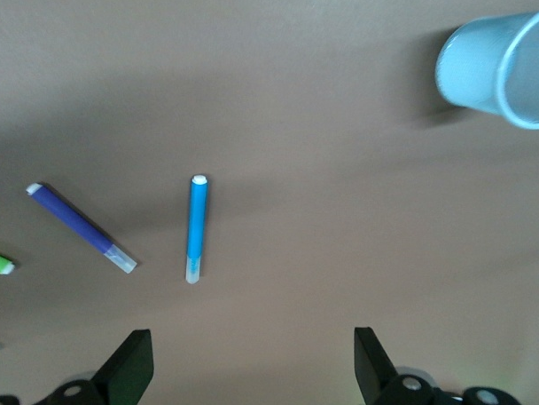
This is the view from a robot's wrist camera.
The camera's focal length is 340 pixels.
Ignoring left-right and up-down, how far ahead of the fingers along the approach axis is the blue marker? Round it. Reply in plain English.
Moving straight along its axis, the tool tip reaches the level of the blue marker after 8 inches.
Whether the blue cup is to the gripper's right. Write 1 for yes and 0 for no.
1
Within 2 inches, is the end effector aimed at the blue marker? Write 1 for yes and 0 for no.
0
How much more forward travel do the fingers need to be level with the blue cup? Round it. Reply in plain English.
The approach depth from the fingertips to the blue cup is about 4 inches.
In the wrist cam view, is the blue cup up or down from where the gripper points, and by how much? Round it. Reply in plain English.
The TCP, moving up or down in the tool frame to center on the blue cup, needs to go 6 inches up.
